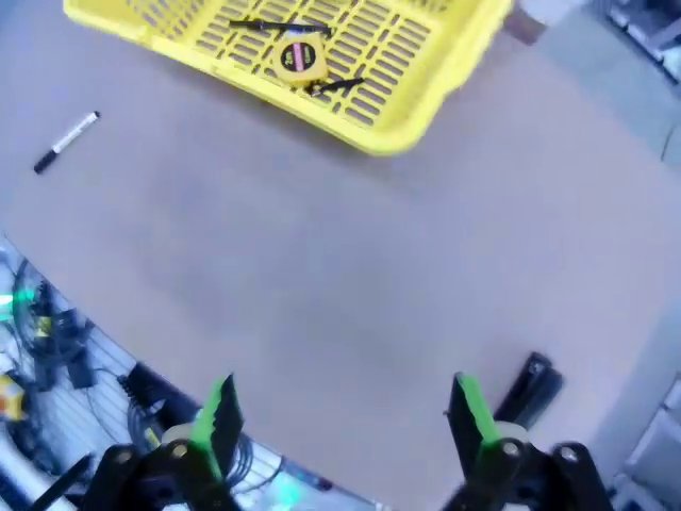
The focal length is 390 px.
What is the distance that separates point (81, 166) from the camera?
0.427 meters

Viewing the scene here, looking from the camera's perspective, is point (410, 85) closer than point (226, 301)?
Yes

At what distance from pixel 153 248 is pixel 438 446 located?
0.422 m

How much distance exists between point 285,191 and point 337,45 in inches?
7.24

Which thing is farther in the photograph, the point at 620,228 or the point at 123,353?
the point at 123,353

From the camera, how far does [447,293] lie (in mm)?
413

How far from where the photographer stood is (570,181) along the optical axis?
394mm

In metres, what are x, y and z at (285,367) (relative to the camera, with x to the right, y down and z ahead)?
(-0.062, 0.118, 0.429)

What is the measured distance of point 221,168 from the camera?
0.417m

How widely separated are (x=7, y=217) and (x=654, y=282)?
37.53 inches

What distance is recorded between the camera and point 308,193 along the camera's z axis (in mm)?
414

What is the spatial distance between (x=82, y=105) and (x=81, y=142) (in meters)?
0.055

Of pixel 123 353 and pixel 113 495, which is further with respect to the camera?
pixel 123 353

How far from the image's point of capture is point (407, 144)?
0.712 ft

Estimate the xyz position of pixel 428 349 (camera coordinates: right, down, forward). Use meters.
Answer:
(0.100, 0.095, 0.418)

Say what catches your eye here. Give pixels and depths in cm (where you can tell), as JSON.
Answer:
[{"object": "thin black pen", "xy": [279, 26], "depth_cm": 38.5}, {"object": "round yellow tape measure", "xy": [299, 61], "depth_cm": 37.6}, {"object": "basket", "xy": [400, 130]}]

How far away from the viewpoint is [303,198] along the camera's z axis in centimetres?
41.4

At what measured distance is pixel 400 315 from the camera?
0.417 metres
